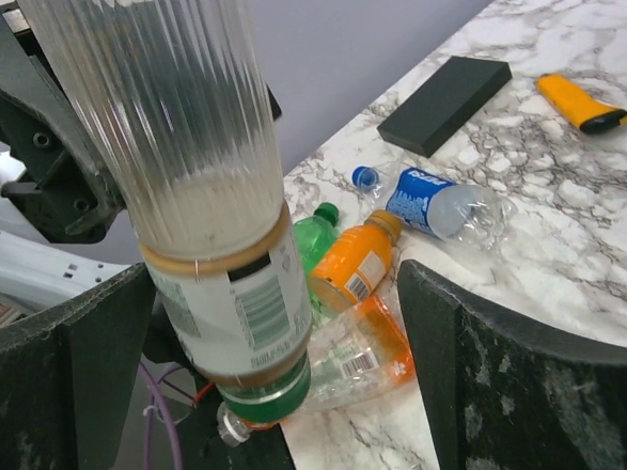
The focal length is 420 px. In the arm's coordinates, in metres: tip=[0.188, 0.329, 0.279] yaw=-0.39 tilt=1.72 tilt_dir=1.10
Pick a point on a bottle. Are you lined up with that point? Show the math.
Bottle: at (355, 266)
Going straight down, the gripper lands: below the image
Gap right in the image: about -0.049 m
Gap up in the image: about 0.190 m
Image right, in the arm's axes = (cos(yaw), sin(yaw)) = (cos(-0.39), sin(-0.39)) = (0.925, -0.380)
Image up, in the arm's axes = (-sin(yaw), cos(yaw)) = (0.380, 0.925)
Move = gap right * image right + gap up * image up = -0.049 * (0.925, -0.380) + 0.190 * (0.380, 0.925) = (0.027, 0.194) m
Target = tip + move = (0.188, 0.329) + (0.027, 0.194) = (0.215, 0.523) m
Length of the move = sqrt(0.027^2 + 0.194^2) = 0.196 m
Lined up (within 0.02 m)? 0.196 >= 0.02, so no
